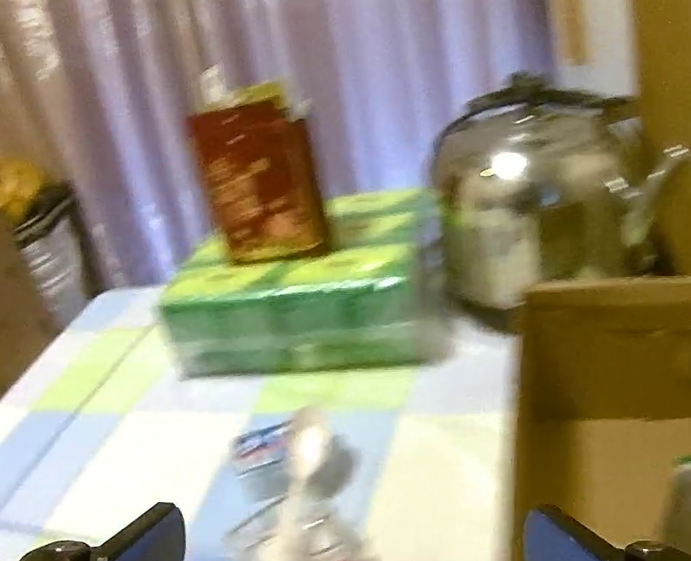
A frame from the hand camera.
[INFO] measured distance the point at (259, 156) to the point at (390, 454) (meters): 0.302
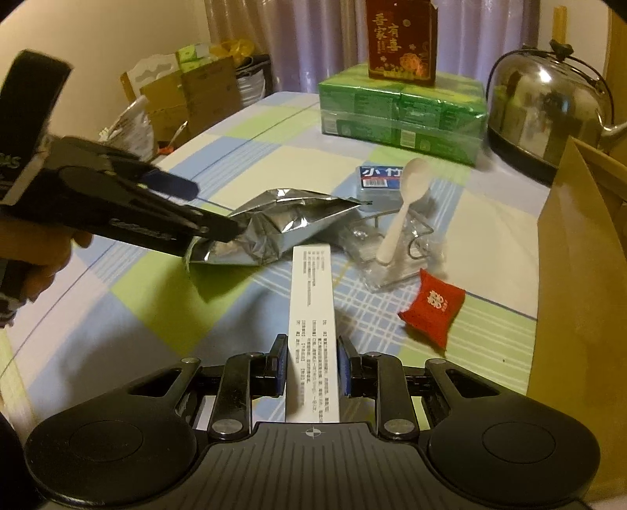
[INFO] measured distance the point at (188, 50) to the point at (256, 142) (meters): 1.138
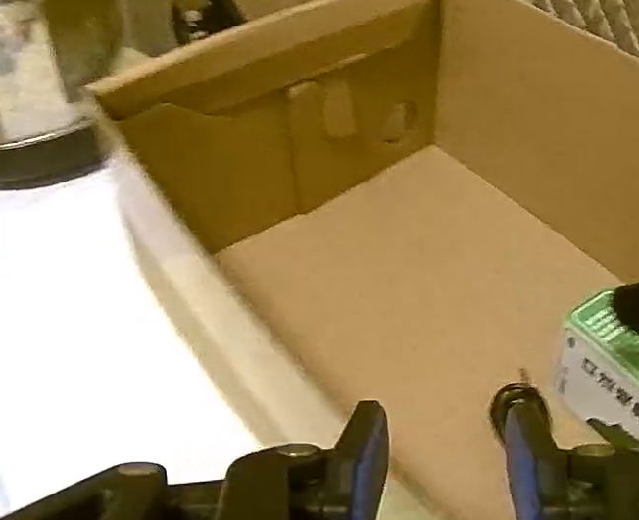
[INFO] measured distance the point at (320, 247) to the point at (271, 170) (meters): 0.052
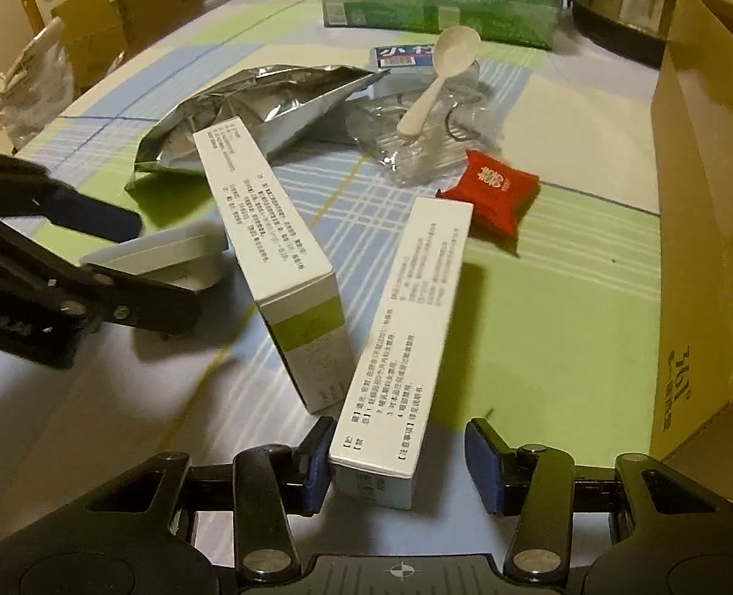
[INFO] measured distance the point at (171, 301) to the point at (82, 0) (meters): 1.256
